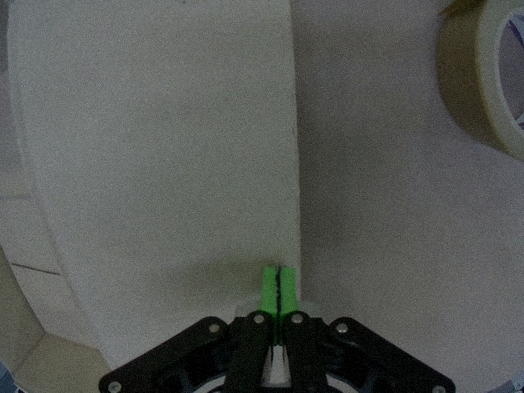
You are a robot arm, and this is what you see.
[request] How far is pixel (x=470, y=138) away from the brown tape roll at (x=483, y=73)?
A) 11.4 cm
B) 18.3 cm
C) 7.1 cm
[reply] C
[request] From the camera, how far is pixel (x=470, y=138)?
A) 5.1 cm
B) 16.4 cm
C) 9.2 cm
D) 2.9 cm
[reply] B
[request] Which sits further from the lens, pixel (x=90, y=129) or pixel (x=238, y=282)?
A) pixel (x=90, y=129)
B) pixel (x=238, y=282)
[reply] B
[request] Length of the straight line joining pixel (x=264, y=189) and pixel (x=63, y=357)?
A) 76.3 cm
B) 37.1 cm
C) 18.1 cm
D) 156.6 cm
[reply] B
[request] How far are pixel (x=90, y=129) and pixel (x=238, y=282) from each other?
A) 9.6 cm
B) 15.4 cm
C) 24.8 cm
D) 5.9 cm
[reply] A
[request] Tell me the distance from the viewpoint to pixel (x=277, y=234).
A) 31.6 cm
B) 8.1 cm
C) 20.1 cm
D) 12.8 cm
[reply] D
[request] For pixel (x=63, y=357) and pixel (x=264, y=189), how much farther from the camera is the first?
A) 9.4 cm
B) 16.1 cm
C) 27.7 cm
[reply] B
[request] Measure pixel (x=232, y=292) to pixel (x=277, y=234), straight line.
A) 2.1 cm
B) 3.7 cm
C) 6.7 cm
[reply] B
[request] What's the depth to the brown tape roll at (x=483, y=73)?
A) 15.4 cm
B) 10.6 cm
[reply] B
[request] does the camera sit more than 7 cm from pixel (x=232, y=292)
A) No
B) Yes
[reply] B
